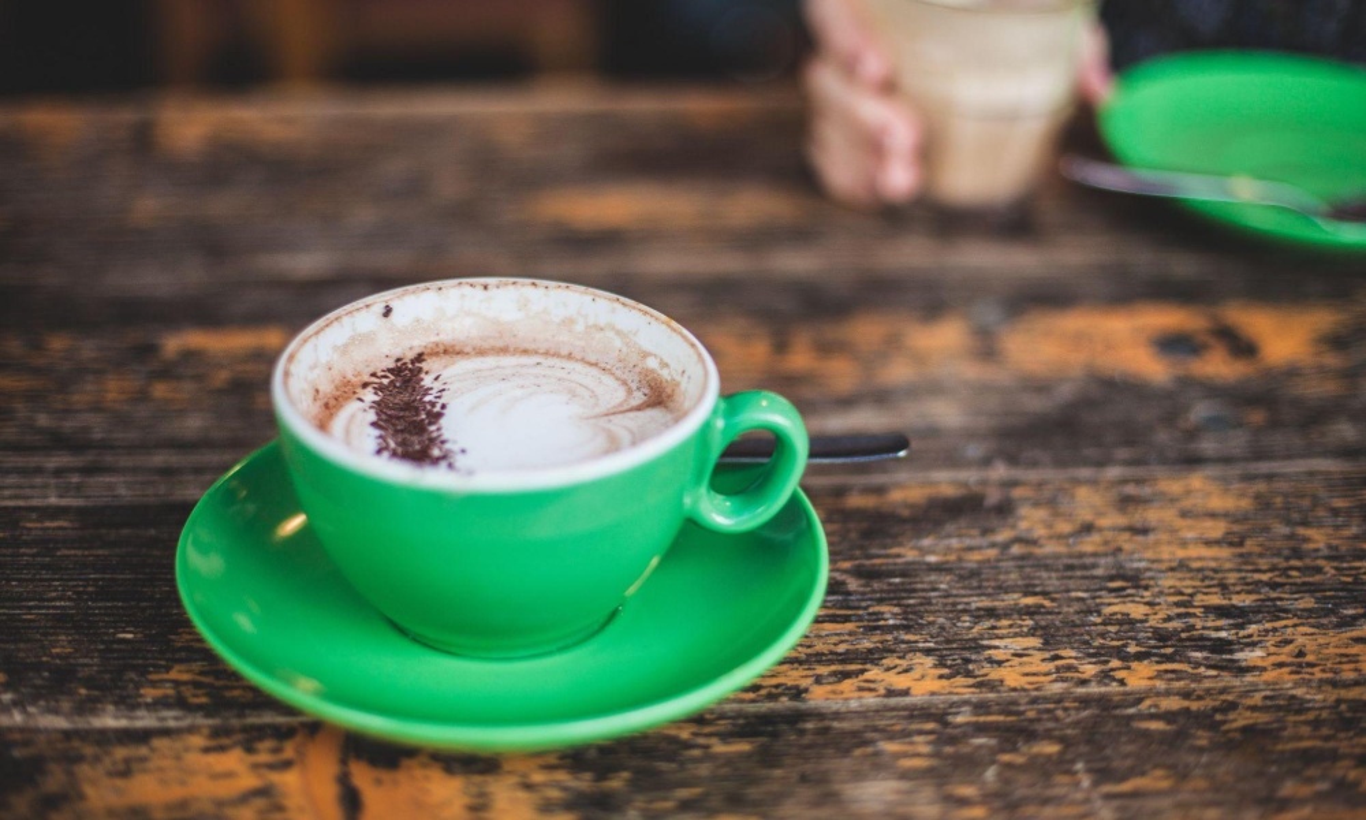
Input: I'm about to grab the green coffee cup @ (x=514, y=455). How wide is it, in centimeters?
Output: ~8.6 cm.
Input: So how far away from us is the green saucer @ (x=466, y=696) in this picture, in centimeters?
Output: ~36.6 cm.
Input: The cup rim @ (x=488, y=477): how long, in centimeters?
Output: ~9.3 cm.
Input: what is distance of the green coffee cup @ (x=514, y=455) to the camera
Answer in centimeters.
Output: ~37.6 cm.
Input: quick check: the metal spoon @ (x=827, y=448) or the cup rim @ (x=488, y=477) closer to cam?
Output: The cup rim.
